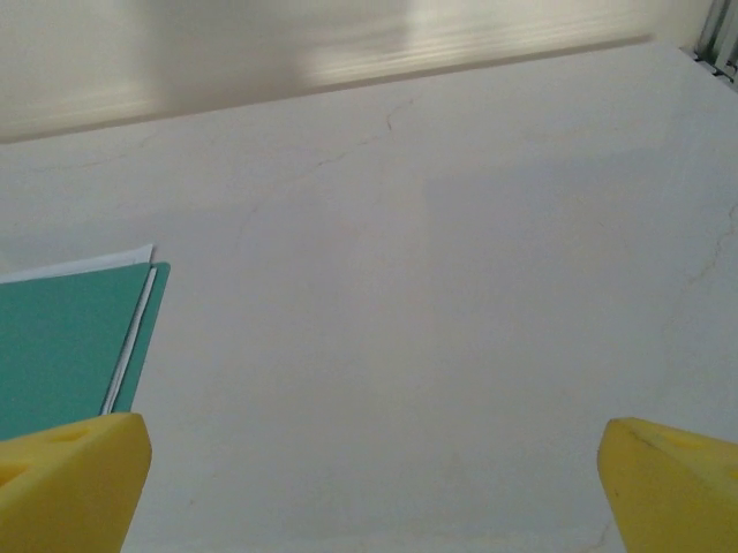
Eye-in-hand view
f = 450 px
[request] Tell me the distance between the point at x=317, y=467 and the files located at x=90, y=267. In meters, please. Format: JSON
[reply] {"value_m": 0.212}
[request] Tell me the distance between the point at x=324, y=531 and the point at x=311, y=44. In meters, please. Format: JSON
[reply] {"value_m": 0.397}
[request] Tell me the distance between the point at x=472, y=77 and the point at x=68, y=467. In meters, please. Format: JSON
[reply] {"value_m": 0.413}
